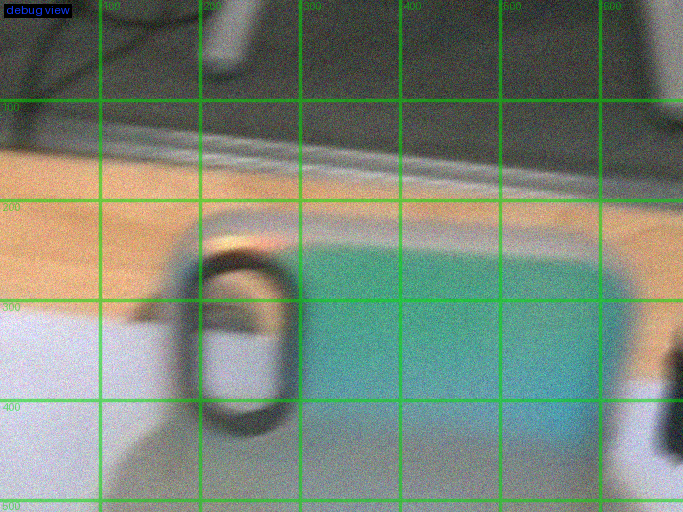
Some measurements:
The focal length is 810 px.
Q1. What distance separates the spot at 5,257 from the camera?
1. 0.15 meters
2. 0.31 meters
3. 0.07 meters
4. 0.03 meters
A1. 2. 0.31 meters

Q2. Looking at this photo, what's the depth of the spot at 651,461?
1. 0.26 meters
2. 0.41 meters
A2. 1. 0.26 meters

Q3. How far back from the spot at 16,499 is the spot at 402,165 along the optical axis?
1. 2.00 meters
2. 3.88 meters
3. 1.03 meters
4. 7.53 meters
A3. 3. 1.03 meters

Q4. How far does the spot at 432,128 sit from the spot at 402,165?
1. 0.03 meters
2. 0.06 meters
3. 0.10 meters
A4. 3. 0.10 meters

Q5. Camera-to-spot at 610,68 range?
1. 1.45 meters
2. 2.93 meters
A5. 1. 1.45 meters

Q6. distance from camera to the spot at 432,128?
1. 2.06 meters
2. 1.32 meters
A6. 2. 1.32 meters

